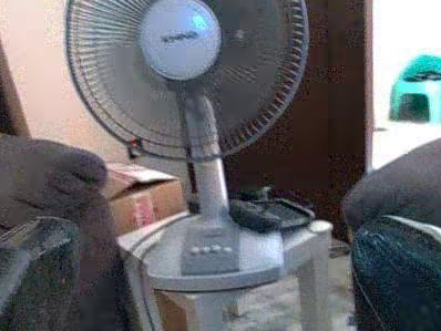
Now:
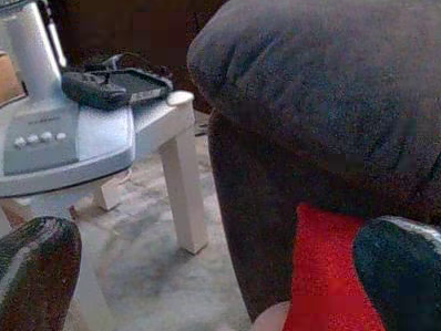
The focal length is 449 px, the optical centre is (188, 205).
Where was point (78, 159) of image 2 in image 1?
[239, 269]
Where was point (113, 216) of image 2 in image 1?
[243, 322]
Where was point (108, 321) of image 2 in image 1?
out of view
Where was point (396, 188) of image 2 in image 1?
out of view
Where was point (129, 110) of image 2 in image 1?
[278, 233]
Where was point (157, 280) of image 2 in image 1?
out of view
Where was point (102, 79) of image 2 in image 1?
[262, 208]
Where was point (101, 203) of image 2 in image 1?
[233, 308]
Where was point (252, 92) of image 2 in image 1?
hidden
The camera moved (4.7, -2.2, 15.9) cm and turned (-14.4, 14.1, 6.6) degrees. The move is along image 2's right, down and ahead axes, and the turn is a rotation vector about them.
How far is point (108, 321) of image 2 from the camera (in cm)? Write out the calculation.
Match in image 1: out of view, so can't triangulate
Estimated depth ≈ 82.9 cm
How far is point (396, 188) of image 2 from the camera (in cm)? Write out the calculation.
Match in image 1: out of view, so can't triangulate
Estimated depth ≈ 33.3 cm
